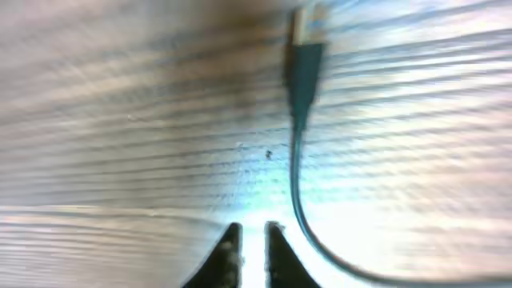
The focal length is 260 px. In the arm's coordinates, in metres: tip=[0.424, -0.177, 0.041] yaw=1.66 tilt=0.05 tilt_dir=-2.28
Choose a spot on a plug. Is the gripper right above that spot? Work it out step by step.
Plug: at (306, 48)
Where the gripper would land: (258, 175)
Error right in the image ~ 0.020 m
Error up in the image ~ 0.062 m
Image right, in the arm's axes = (cos(yaw), sin(yaw)) = (cos(1.66), sin(1.66)) = (-0.089, 0.996)
Image up, in the arm's axes = (-sin(yaw), cos(yaw)) = (-0.996, -0.089)
Move = error right * image right + error up * image up = 0.020 * (-0.089, 0.996) + 0.062 * (-0.996, -0.089) = (-0.064, 0.014) m
New position = tip + move = (0.424, -0.177) + (-0.064, 0.014) = (0.360, -0.163) m
Length of the move = sqrt((-0.064)**2 + 0.014**2) = 0.066 m
Lined up (within 0.02 m)? 0.066 >= 0.02, so no
